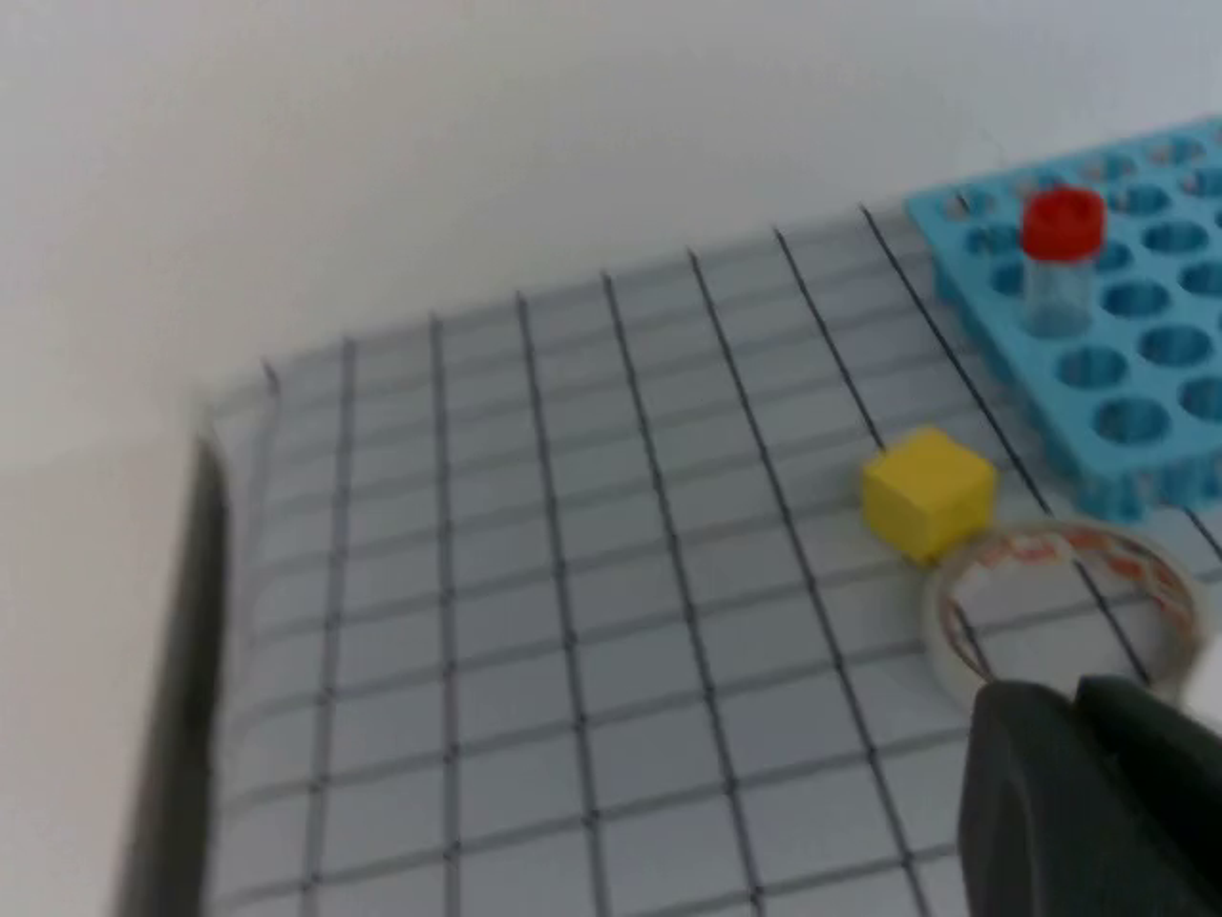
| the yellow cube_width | 2.1 in |
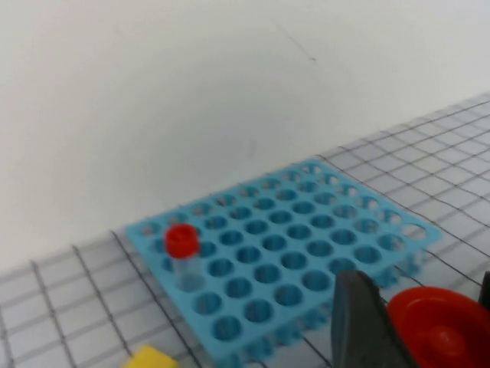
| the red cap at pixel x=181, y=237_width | 1.1 in |
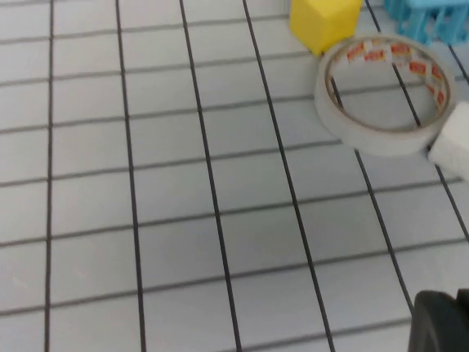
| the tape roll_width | 3.6 in |
